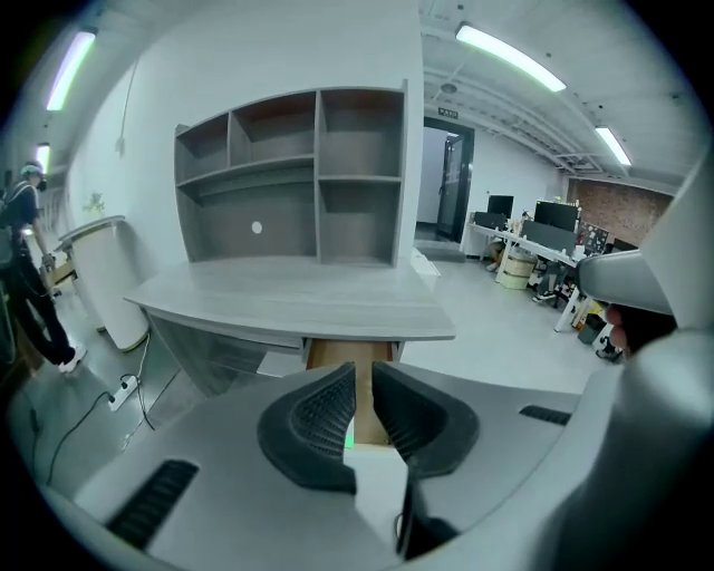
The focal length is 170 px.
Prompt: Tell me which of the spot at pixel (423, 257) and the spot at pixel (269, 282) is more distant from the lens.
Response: I think the spot at pixel (423, 257).

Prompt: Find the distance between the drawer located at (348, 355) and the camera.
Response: Somewhere near 38.6 cm.

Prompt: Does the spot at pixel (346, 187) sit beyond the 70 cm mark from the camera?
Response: no

